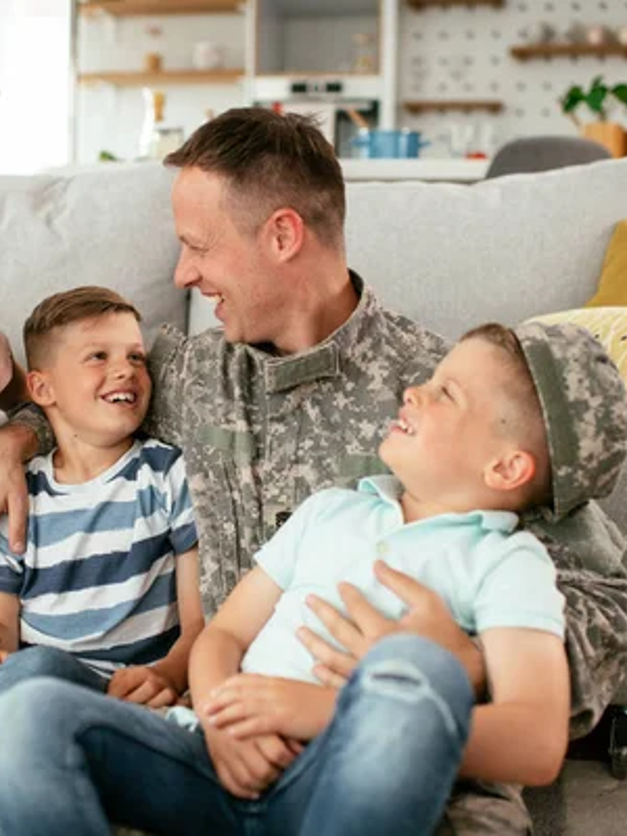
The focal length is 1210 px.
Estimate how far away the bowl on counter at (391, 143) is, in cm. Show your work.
Edges: (353, 143), (421, 144)
Real size ≈ 34.4 cm
Size in pixels = √((421 - 353)² + (144 - 143)²) = 68 px
Depth = focal length · real size / size in pixels = 1210 · 34.4 / 68 = 612.1 cm
